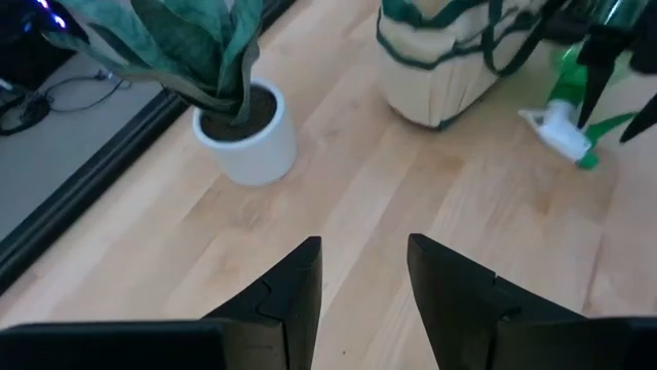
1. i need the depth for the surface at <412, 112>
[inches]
14.0 inches
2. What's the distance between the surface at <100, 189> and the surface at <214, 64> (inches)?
9.3 inches
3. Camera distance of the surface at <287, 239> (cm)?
33.7 centimeters
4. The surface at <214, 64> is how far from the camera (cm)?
26.8 centimeters
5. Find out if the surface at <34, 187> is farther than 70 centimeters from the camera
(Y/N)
Y
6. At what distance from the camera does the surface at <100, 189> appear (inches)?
15.3 inches
